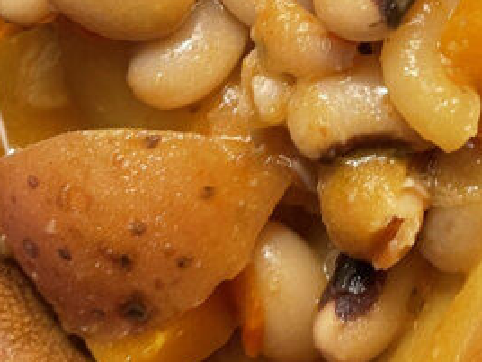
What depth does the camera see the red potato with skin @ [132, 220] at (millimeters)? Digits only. 177
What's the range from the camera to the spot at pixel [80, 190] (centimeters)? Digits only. 17.9
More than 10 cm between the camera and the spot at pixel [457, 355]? yes
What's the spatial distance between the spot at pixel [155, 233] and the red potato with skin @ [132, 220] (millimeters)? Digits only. 2
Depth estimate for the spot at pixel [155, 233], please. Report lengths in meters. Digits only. 0.178
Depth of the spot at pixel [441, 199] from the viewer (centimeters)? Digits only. 17.9
